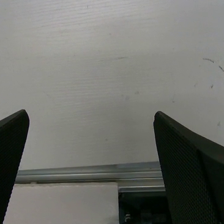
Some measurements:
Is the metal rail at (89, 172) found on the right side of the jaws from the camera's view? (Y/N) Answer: N.
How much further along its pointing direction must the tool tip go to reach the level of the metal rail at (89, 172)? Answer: 51 millimeters.
